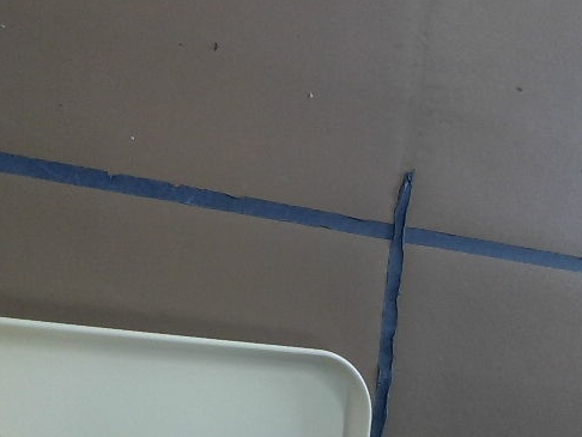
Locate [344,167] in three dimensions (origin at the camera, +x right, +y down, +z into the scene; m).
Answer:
(0.031, -0.030, 0.328)

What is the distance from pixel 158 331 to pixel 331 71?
178 millimetres

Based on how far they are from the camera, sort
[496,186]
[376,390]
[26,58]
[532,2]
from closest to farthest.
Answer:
1. [26,58]
2. [376,390]
3. [496,186]
4. [532,2]

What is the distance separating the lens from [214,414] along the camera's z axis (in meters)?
0.29

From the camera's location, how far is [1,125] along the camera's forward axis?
277 millimetres

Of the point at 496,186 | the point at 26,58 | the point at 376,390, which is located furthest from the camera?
the point at 496,186

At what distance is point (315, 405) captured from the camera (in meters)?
0.30

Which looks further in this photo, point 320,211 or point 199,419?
point 320,211

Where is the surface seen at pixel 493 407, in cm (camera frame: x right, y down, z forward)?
(12.5, 11.7, 34.2)

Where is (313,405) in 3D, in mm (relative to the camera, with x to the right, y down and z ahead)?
(12, 102, 304)

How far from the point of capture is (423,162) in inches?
13.54

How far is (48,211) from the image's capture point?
279 millimetres

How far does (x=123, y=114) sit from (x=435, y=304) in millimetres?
210

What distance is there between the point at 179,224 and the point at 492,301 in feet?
0.66

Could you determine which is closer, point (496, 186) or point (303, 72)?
point (303, 72)

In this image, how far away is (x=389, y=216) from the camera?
0.33m

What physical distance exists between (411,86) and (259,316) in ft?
0.56

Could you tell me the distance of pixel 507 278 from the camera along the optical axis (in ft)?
1.16

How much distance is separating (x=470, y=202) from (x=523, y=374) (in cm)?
11.4

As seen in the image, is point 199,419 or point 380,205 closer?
point 199,419

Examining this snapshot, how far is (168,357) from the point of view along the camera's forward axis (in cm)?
28.5

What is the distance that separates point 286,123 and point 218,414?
0.16 m

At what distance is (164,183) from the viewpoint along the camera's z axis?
0.974 ft
